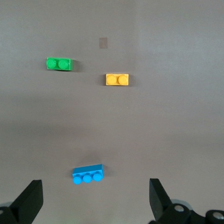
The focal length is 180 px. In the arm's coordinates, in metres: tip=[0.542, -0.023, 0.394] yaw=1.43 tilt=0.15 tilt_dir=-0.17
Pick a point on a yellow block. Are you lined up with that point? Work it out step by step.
Yellow block: pixel (117, 80)
Spot straight below the gripper: (105, 103)
Offset right in the picture: about 0.036 m
Offset up in the picture: about 0.071 m
Picture right, in the arm's axes = (cos(yaw), sin(yaw)) = (cos(1.43), sin(1.43)) = (0.140, 0.990)
Picture up, in the arm's axes = (-sin(yaw), cos(yaw)) = (-0.990, 0.140)
Move = offset right * picture right + offset up * picture up = 0.036 * (0.140, 0.990) + 0.071 * (-0.990, 0.140) = (-0.065, 0.046) m
Target = tip + move = (0.542, -0.023) + (-0.065, 0.046) = (0.477, 0.023) m
Distance to move = sqrt((-0.065)^2 + 0.046^2) = 0.080 m
Lined up (within 0.02 m)? 0.080 >= 0.02, so no
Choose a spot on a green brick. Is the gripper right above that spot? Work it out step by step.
Green brick: pixel (59, 63)
Spot straight below the gripper: (105, 103)
Offset right in the picture: about -0.120 m
Offset up in the picture: about 0.120 m
Picture right, in the arm's axes = (cos(yaw), sin(yaw)) = (cos(1.43), sin(1.43)) = (0.140, 0.990)
Picture up, in the arm's axes = (-sin(yaw), cos(yaw)) = (-0.990, 0.140)
Move = offset right * picture right + offset up * picture up = -0.120 * (0.140, 0.990) + 0.120 * (-0.990, 0.140) = (-0.136, -0.102) m
Target = tip + move = (0.542, -0.023) + (-0.136, -0.102) = (0.406, -0.125) m
Distance to move = sqrt((-0.136)^2 + (-0.102)^2) = 0.170 m
Lined up (within 0.02 m)? 0.170 >= 0.02, so no
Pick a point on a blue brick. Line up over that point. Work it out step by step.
Blue brick: pixel (88, 174)
Spot straight below the gripper: (105, 103)
Offset right in the picture: about -0.058 m
Offset up in the picture: about -0.216 m
Picture right, in the arm's axes = (cos(yaw), sin(yaw)) = (cos(1.43), sin(1.43)) = (0.140, 0.990)
Picture up, in the arm's axes = (-sin(yaw), cos(yaw)) = (-0.990, 0.140)
Move = offset right * picture right + offset up * picture up = -0.058 * (0.140, 0.990) + (-0.216) * (-0.990, 0.140) = (0.206, -0.088) m
Target = tip + move = (0.542, -0.023) + (0.206, -0.088) = (0.748, -0.111) m
Distance to move = sqrt(0.206^2 + (-0.088)^2) = 0.224 m
Lined up already (within 0.02 m)? 0.224 >= 0.02, so no
